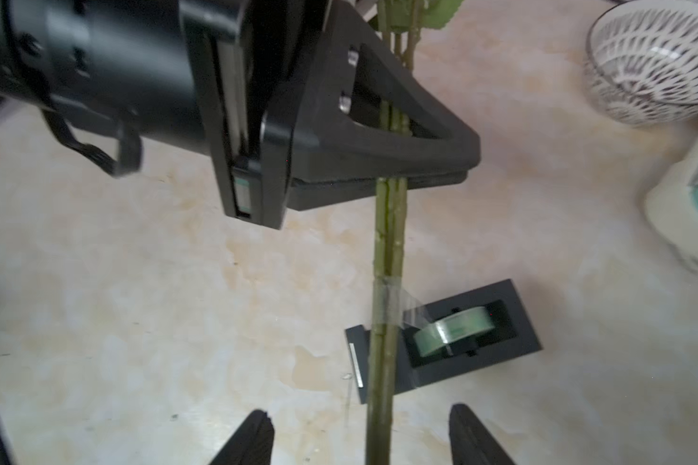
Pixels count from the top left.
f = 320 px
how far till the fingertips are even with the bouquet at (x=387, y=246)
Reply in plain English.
Around 1.8in forward.
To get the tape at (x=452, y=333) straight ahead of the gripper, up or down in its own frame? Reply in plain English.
It's down in the gripper's frame.
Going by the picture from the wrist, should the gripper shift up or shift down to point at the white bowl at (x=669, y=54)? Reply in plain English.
Up, in the image.
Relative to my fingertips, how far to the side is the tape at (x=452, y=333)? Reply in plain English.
Roughly 2.1in to the right.
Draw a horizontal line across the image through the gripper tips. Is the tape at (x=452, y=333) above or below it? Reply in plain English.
In the image, the tape at (x=452, y=333) is above the gripper tips.
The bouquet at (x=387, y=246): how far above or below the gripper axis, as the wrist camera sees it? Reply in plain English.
Approximately 1.3in up.
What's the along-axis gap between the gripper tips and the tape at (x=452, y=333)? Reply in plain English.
It's 3.2in.
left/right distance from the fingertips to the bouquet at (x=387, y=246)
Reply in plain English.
Best guess: 0.4in to the right.
